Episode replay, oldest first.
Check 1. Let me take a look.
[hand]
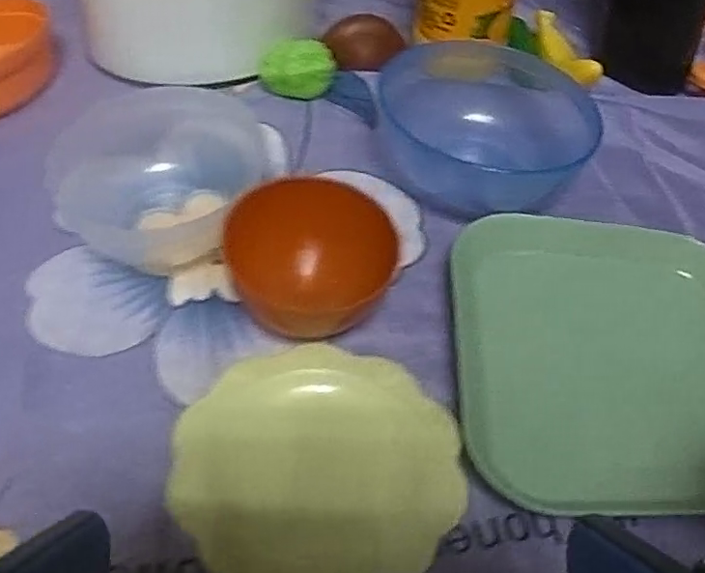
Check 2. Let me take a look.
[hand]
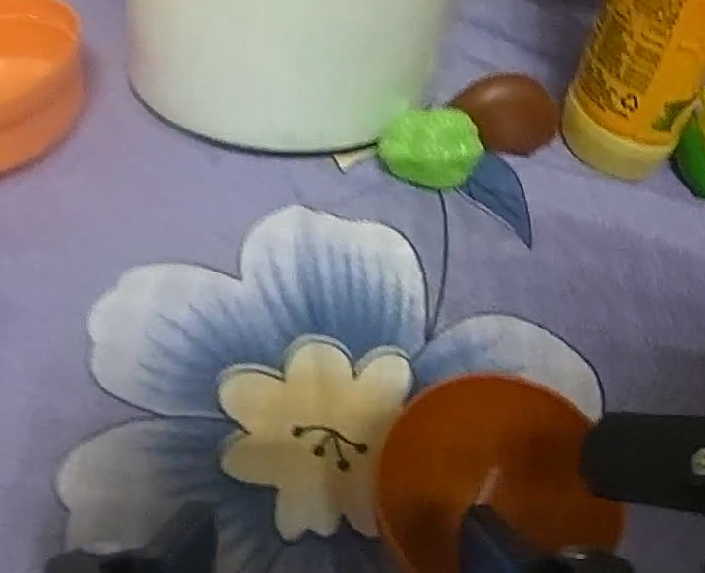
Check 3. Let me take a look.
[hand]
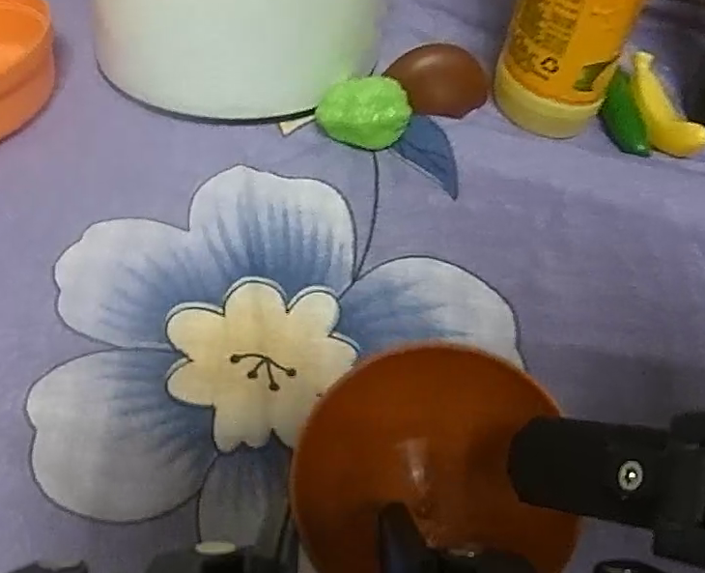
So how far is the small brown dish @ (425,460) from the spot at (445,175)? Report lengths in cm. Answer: The distance is about 16.1 cm.
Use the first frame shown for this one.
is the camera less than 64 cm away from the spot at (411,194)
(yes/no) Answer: Yes.
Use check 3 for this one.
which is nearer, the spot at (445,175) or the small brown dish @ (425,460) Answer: The small brown dish @ (425,460) is closest.
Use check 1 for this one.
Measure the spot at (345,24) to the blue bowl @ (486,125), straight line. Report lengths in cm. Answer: The distance is about 9.7 cm.
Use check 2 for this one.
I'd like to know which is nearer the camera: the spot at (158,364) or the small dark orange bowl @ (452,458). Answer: The small dark orange bowl @ (452,458) is closer to the camera.
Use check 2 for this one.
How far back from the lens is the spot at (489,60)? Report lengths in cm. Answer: Around 33.9 cm.
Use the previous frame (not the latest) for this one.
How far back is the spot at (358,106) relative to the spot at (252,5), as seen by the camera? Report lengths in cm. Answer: The gap is 3.8 cm.
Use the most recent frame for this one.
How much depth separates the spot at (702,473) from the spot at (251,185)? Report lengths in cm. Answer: 19.4 cm farther.
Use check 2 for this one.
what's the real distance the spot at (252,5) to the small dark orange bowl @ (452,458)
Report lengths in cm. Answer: They're about 16.4 cm apart.
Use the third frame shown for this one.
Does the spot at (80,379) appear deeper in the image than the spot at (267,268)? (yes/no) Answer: No.
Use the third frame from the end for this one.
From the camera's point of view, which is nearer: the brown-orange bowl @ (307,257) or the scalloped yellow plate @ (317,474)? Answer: The scalloped yellow plate, it seems.
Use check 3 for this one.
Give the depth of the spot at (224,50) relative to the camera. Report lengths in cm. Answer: Roughly 28.2 cm from the viewpoint.
